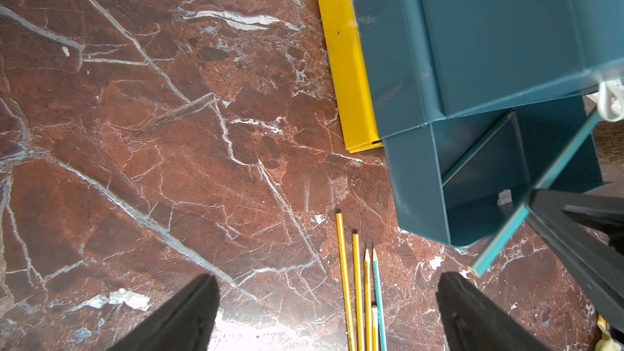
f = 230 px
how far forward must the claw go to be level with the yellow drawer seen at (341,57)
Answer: 8 in
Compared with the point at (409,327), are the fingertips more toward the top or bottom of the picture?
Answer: top
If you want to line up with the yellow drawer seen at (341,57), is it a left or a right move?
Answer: right
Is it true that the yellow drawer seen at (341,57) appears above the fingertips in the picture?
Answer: yes
